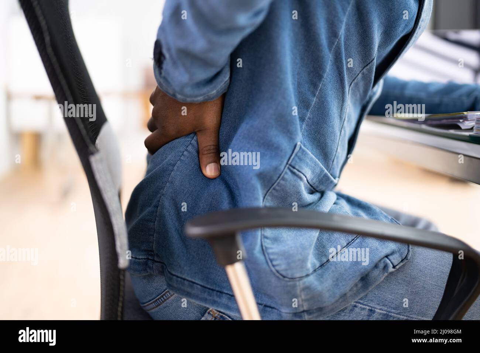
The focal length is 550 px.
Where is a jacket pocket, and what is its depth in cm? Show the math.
Position in the image: (305, 195)
Edge pixels: (296, 279), (307, 150)
Apparent size = √((307 - 296)² + (279 - 150)²) = 129 px
Actual size ≈ 18.4 cm
Depth = focal length · actual size / apparent size = 550 · 18.4 / 129 = 78.4 cm
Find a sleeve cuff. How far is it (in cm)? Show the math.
Position in the image: (184, 82)
Edge pixels: (154, 70), (224, 92)
Apparent size = √((224 - 154)² + (92 - 70)²) = 73 px
Actual size ≈ 10.0 cm
Depth = focal length · actual size / apparent size = 550 · 10.0 / 73 = 75.3 cm
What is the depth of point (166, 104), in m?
0.820
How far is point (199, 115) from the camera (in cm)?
80.7
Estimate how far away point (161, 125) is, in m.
0.833
